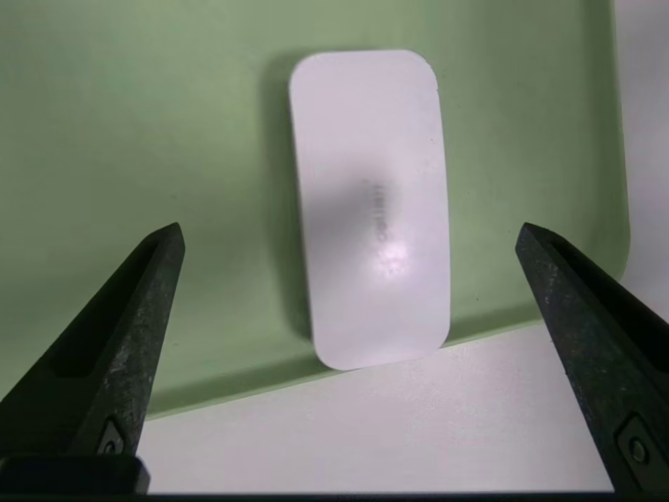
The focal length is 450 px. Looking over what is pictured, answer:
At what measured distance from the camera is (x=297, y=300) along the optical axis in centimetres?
21.0

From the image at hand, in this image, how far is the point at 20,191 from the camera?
0.177m

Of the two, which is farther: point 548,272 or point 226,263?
point 226,263

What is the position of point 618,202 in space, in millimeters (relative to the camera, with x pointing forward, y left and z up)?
(240, -147, 25)

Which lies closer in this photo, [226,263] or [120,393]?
[120,393]

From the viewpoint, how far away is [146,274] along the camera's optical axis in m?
0.096

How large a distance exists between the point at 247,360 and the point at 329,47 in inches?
5.77

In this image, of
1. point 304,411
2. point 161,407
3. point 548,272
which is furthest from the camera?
point 304,411

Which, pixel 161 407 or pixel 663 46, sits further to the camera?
pixel 663 46

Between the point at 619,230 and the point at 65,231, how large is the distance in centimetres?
27.0

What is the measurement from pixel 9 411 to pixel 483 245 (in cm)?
20.8

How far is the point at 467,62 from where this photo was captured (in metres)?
0.215

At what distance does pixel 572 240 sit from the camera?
242 mm

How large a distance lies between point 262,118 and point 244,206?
39 mm

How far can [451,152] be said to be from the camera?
0.219 m

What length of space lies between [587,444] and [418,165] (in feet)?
0.650

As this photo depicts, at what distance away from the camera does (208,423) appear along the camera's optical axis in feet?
0.692

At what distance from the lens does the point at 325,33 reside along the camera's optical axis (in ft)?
0.647

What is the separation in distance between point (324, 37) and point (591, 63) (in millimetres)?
138

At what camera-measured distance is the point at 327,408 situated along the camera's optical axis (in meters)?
0.224

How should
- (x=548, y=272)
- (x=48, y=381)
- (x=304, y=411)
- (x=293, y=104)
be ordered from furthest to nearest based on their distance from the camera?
(x=304, y=411) > (x=293, y=104) > (x=548, y=272) > (x=48, y=381)

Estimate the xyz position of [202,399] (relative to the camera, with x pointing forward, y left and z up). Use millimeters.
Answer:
(200, 60, -67)

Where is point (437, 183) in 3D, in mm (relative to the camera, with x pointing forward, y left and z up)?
(187, -42, 28)
